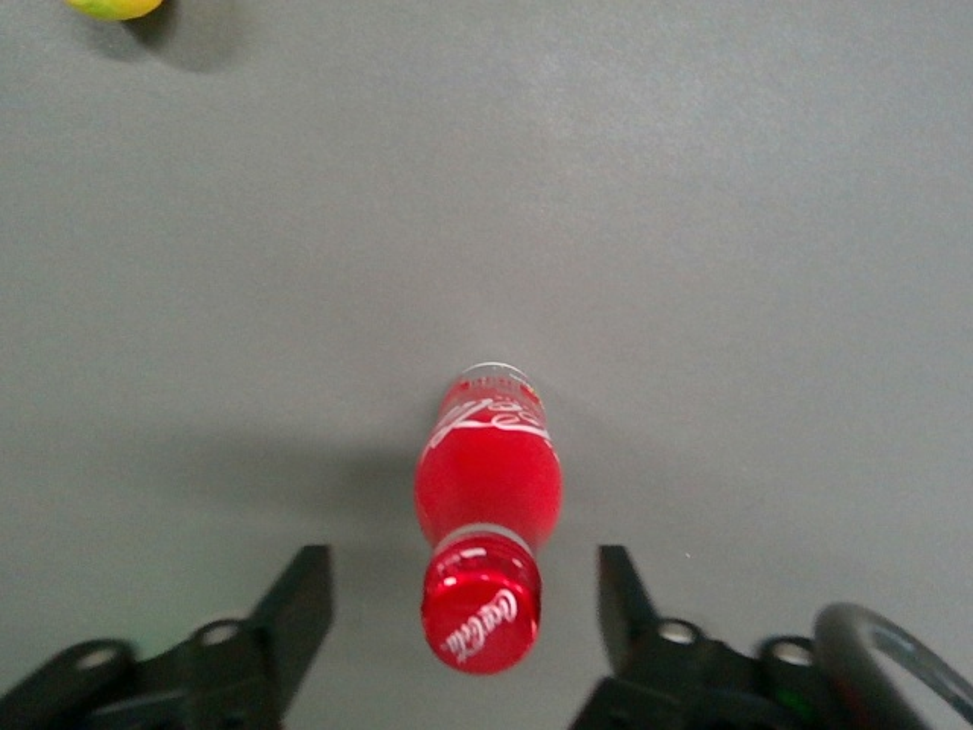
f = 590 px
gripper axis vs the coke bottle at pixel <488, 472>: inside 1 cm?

No.

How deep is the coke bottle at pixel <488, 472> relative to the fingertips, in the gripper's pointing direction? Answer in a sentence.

The forward distance from the fingertips along the gripper's pointing direction to the coke bottle at pixel <488, 472> is 2.4 cm.

